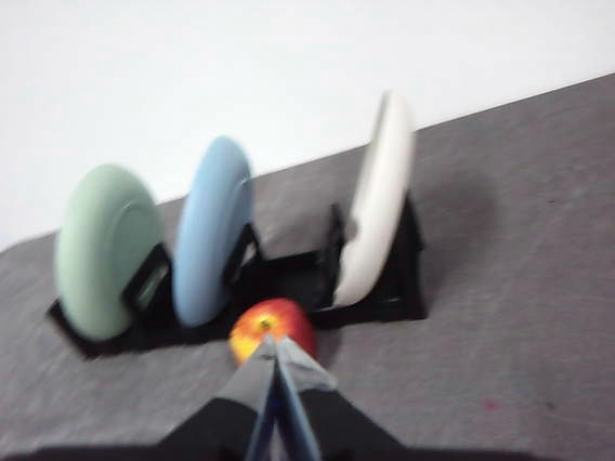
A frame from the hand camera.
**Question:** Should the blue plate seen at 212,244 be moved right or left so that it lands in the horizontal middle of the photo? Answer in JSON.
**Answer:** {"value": "right"}

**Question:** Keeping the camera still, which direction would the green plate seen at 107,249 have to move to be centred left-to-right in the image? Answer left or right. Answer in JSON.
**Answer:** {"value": "right"}

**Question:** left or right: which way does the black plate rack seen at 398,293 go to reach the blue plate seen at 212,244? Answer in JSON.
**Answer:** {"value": "left"}

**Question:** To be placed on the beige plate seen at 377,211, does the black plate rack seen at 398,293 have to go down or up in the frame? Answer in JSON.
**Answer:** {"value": "up"}

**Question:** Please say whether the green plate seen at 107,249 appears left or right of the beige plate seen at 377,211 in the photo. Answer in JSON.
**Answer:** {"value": "left"}

